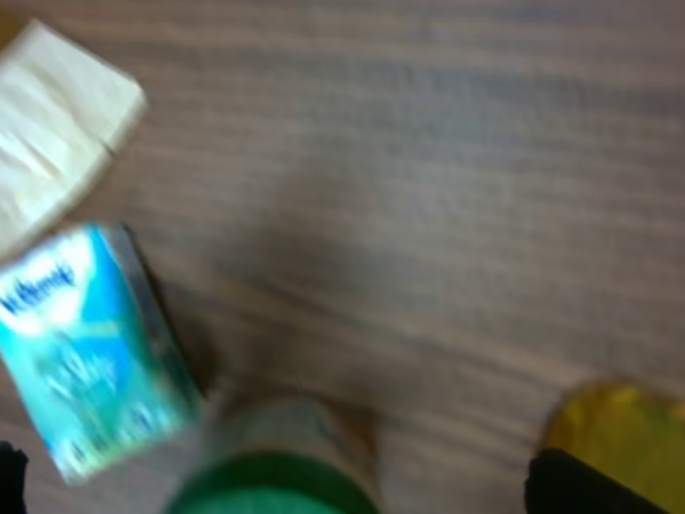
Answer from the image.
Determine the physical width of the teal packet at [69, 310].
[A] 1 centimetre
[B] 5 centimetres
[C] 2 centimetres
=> [B]
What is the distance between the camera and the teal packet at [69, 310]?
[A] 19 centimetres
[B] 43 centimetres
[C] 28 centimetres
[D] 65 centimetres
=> [A]
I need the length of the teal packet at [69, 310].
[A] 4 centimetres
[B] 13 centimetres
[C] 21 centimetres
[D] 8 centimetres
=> [D]
